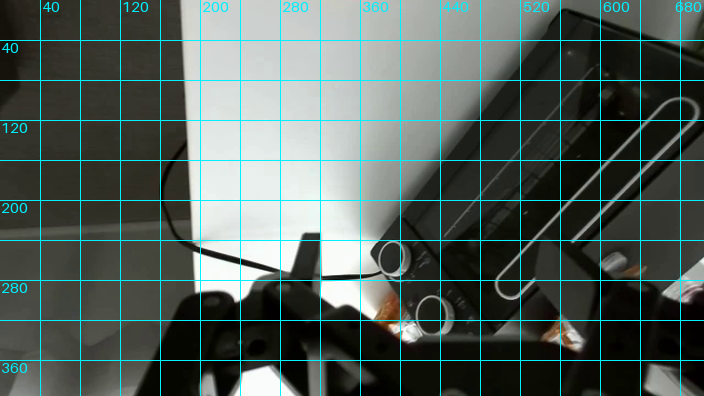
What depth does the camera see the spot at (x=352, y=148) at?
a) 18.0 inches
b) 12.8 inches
a
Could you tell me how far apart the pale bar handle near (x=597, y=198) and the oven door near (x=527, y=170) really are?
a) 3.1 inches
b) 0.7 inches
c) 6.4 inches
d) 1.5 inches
a
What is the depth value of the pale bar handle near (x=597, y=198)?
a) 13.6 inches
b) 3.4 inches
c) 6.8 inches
a
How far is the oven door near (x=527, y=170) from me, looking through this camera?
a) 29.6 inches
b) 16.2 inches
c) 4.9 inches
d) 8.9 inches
b
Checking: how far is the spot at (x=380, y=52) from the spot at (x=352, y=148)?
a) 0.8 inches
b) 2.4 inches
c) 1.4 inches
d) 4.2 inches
d
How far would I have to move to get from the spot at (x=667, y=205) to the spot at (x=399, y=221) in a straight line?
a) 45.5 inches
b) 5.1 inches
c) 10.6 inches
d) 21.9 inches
c
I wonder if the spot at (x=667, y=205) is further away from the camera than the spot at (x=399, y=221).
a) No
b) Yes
a
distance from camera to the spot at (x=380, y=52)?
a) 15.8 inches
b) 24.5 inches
a
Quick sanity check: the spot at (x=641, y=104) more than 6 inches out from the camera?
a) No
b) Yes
b
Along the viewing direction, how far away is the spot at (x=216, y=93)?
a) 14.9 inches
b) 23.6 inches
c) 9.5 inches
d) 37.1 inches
a
